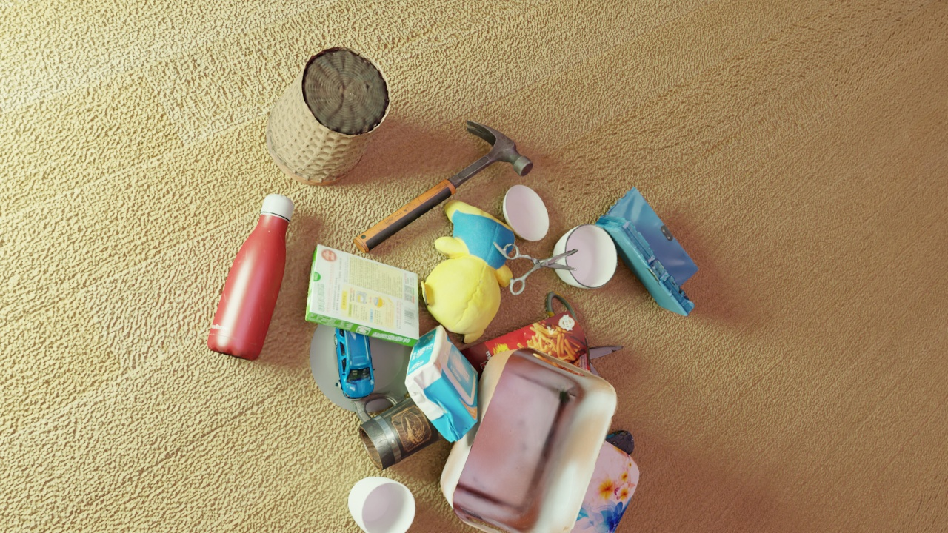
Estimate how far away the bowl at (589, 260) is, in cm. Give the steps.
Edges: (552, 253), (617, 253)
Physical span ≈ 11.5 cm
Span in the image = 617 - 552 = 65 px
Focal length ≈ 680 px
Distance from the camera = focal length × physical span / span in the image = 680 × 11.5 / 65 = 120.3 cm
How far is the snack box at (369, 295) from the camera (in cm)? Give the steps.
Edges: (309, 281), (419, 308)
Physical span ≈ 17.0 cm
Span in the image = √((419 - 309)² + (308 - 281)²) = 113 px
Distance from the camera = focal length × physical span / span in the image = 680 × 17.0 / 113 = 102.3 cm
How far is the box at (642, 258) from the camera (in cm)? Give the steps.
Edges: (612, 205), (693, 308)
Physical span ≈ 24.1 cm
Span in the image = √((693 - 612)² + (308 - 205)²) = 131 px
Distance from the camera = focal length × physical span / span in the image = 680 × 24.1 / 131 = 125.1 cm
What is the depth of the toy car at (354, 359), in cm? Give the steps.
Edges: (351, 331), (359, 398)
Physical span ≈ 10.0 cm
Span in the image = √((359 - 351)² + (398 - 331)²) = 67 px
Distance from the camera = focal length × physical span / span in the image = 680 × 10.0 / 67 = 101.5 cm
